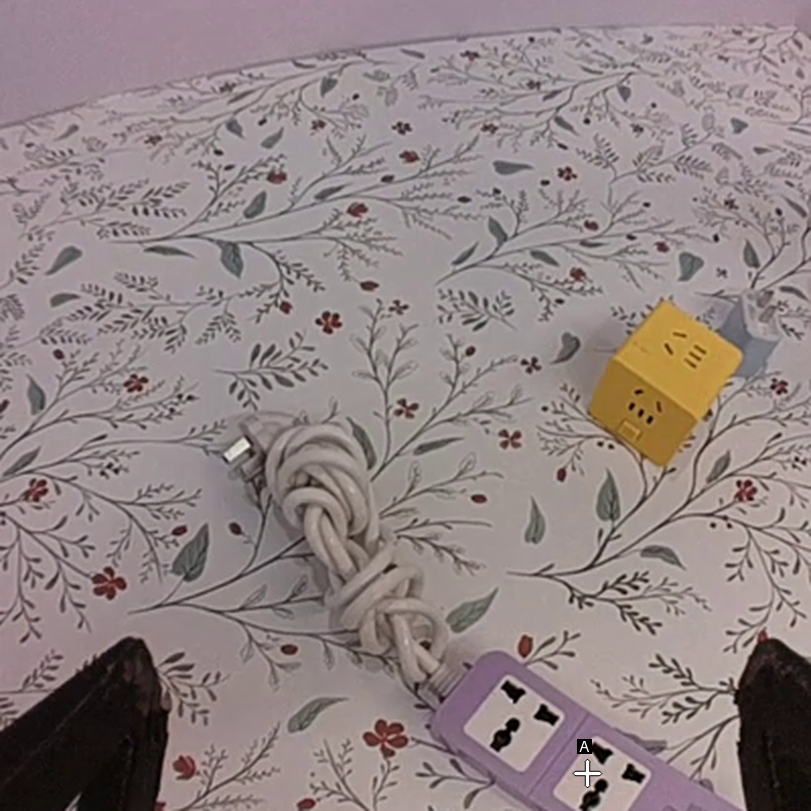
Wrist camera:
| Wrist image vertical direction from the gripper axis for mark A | down |
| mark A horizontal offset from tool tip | right 60mm |
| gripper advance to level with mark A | 92mm |
